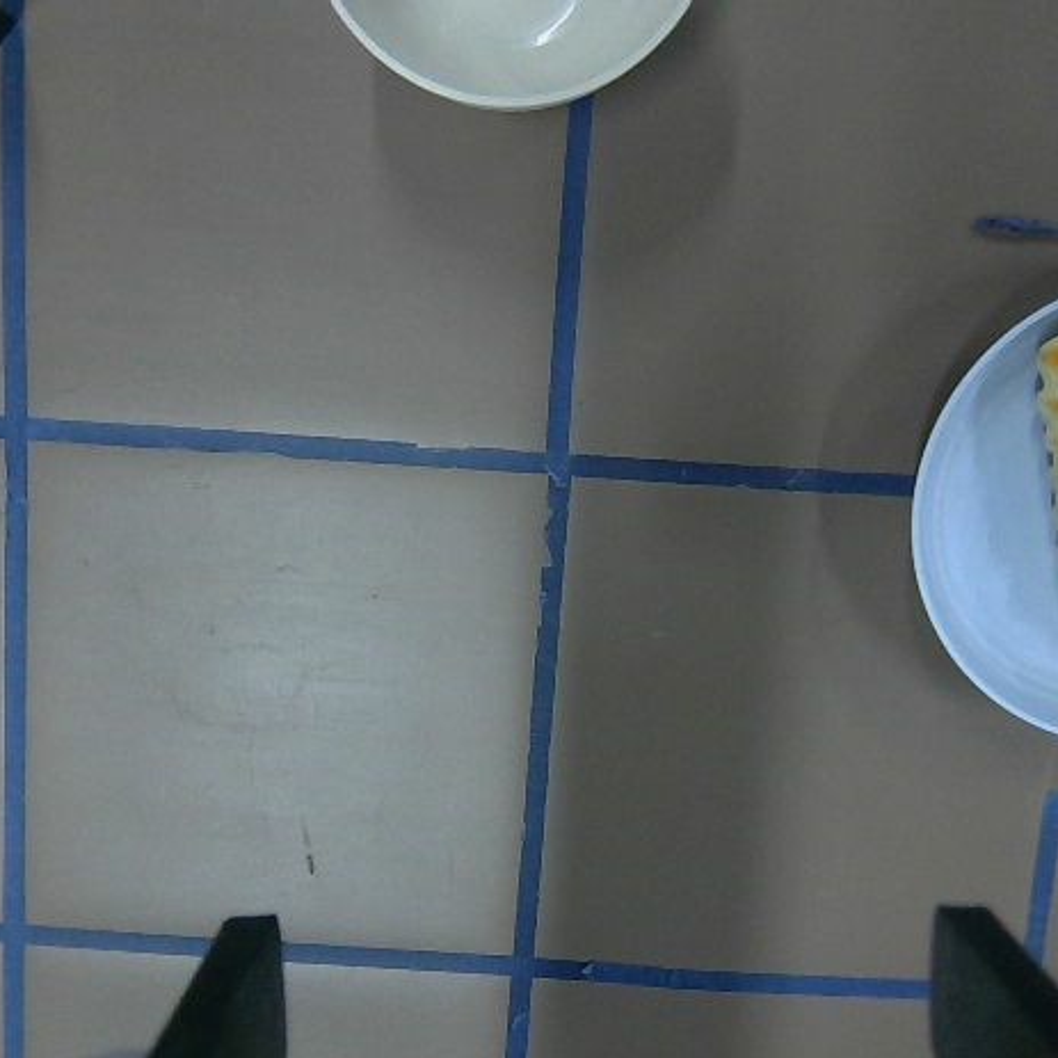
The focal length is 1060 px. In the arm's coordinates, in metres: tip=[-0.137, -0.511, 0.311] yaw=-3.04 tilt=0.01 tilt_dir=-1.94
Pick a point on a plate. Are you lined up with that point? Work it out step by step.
Plate: pixel (986, 558)
Spot straight below the gripper: (546, 608)
Gap right in the image: about 0.197 m
Gap up in the image: about 0.018 m
Image right, in the arm's axes = (cos(yaw), sin(yaw)) = (cos(-3.04), sin(-3.04)) = (-0.995, -0.101)
Image up, in the arm's axes = (-sin(yaw), cos(yaw)) = (0.101, -0.995)
Move = gap right * image right + gap up * image up = 0.197 * (-0.995, -0.101) + 0.018 * (0.101, -0.995) = (-0.194, -0.038) m
Goal = tip + move = (-0.137, -0.511) + (-0.194, -0.038) = (-0.331, -0.549) m
Distance to move = sqrt((-0.194)^2 + (-0.038)^2) = 0.198 m
Lined up (within 0.02 m)? 0.198 >= 0.02, so no
